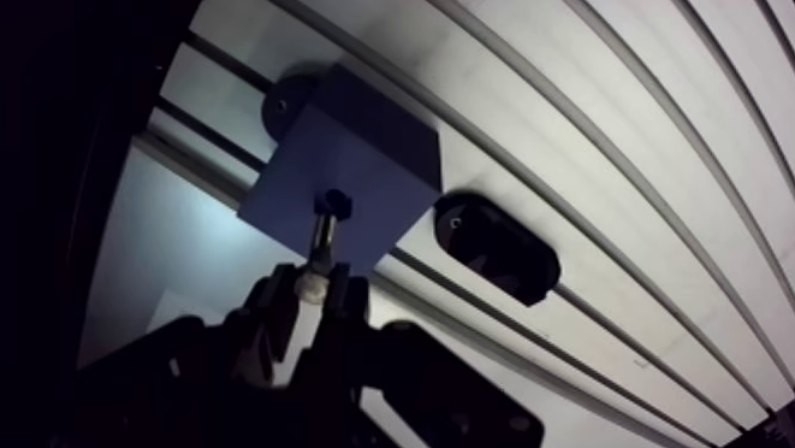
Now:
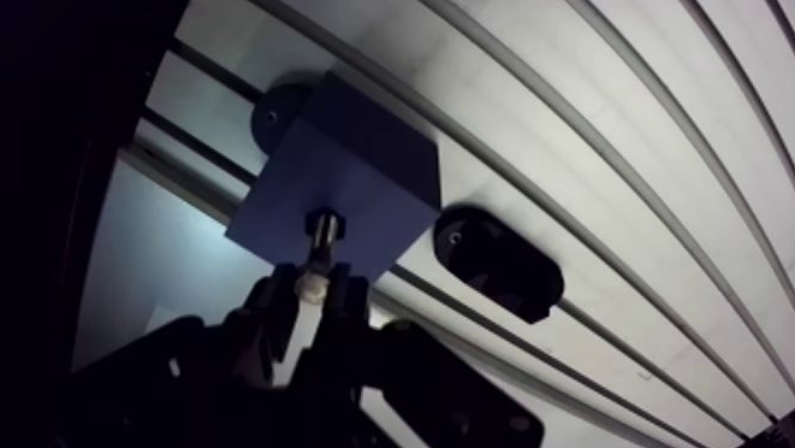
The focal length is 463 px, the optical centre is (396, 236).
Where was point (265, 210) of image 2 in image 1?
[275, 194]
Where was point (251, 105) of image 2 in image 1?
[262, 94]
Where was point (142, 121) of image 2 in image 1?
[156, 109]
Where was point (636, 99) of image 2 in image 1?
[629, 91]
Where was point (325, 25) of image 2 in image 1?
[333, 20]
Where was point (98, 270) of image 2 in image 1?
[108, 255]
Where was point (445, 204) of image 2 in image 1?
[446, 189]
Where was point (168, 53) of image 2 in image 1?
[183, 45]
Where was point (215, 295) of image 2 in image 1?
[226, 277]
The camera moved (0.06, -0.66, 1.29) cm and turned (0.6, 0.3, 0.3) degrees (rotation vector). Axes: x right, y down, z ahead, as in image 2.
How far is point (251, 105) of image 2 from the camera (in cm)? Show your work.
In image 1: (262, 94)
Lens distortion: too large to triangulate
Depth by eye: about 24.6 cm
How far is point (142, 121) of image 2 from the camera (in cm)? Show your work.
In image 1: (156, 109)
Lens distortion: too large to triangulate
Depth by eye: about 25.3 cm
